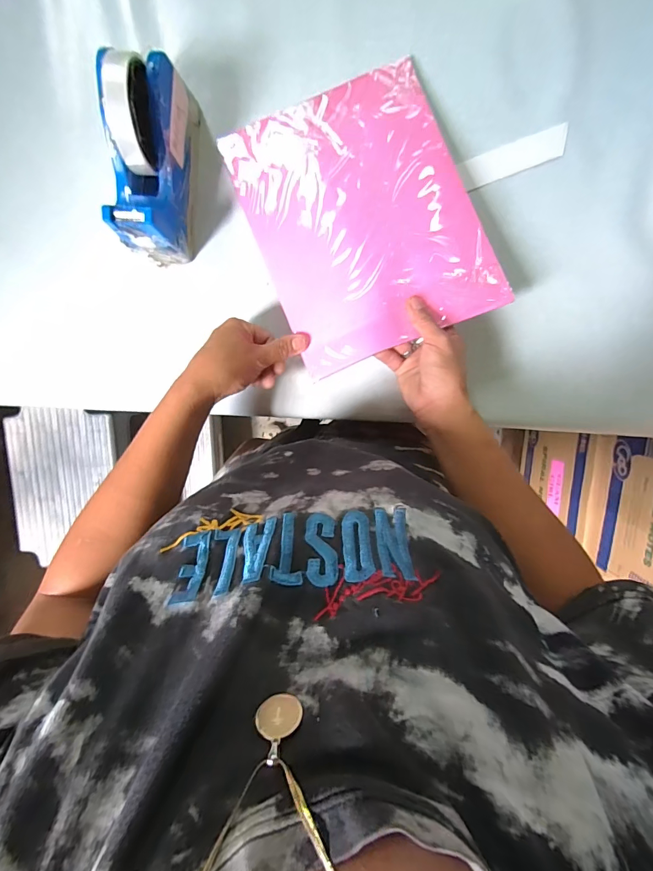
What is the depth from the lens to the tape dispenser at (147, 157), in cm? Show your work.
Opposite edges: (150, 51), (159, 265)
True size across the view ~ 20.1 cm
Size in the image = sqrt((159 - 150)**2 + (265 - 51)**2) = 214 px
Focal length ~ 390 px
Distance from the camera = focal length * true size / size in the image = 390 * 20.1 / 214 = 36.6 cm
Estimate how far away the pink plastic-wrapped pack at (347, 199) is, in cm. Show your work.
Opposite edges: (314, 97), (413, 341)
True size across the view ~ 26.8 cm
Size in the image = sqrt((413 - 314)**2 + (341 - 97)**2) = 263 px
Distance from the camera = focal length * true size / size in the image = 390 * 26.8 / 263 = 39.7 cm
